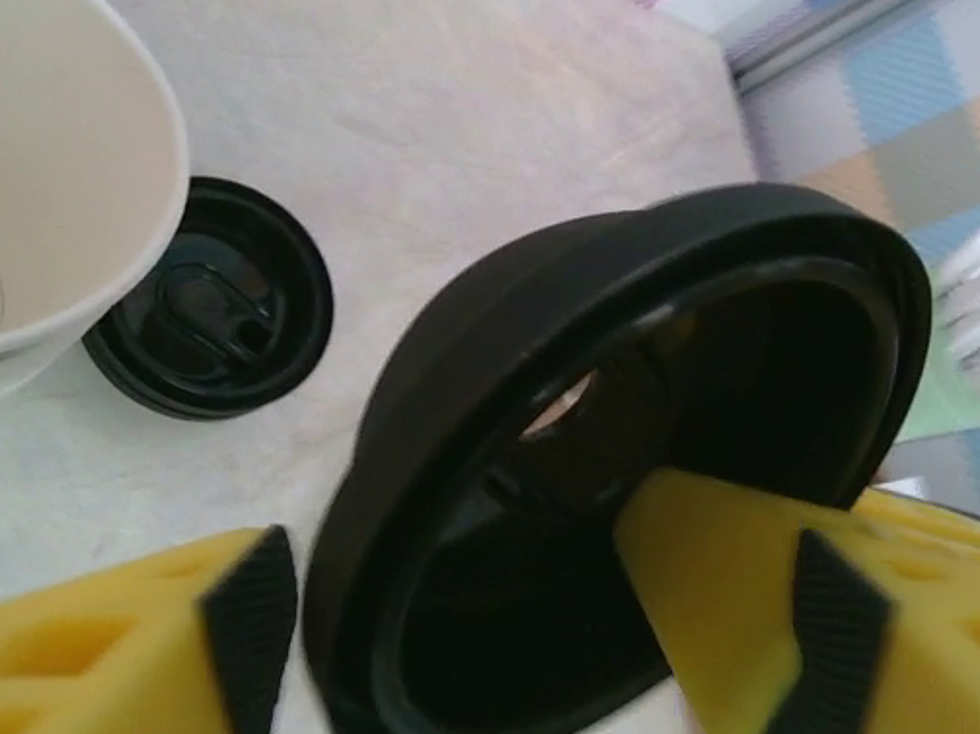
Check whether the black lid at (x=223, y=330) lies right of the TCP.
a. No b. Yes
a.
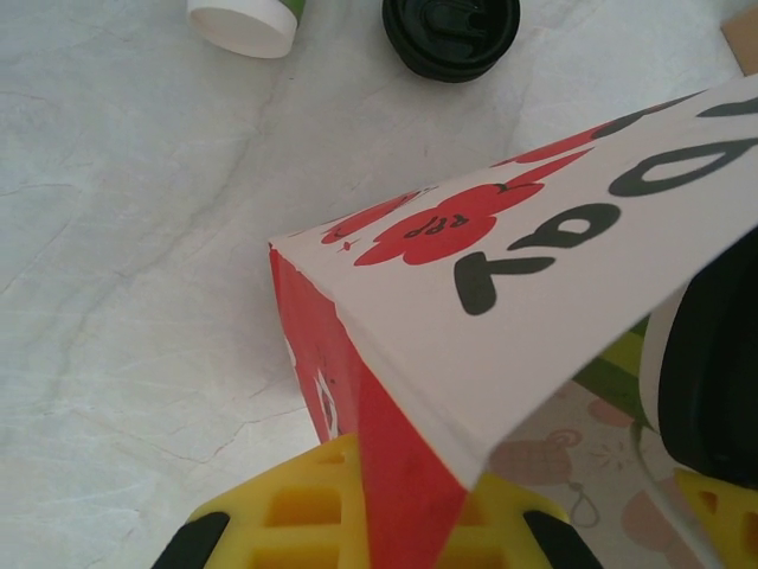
Check whether the black lid at (x=448, y=40) lies right of the TCP.
a. Yes b. No
a.
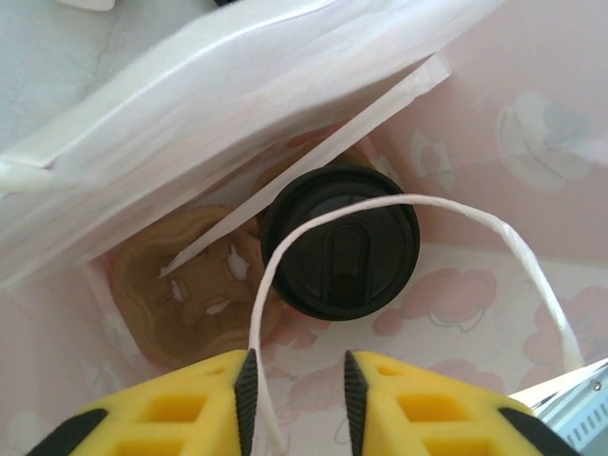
Check whether the black lid at (x=349, y=266) lies right of the TCP.
a. Yes b. No
a.
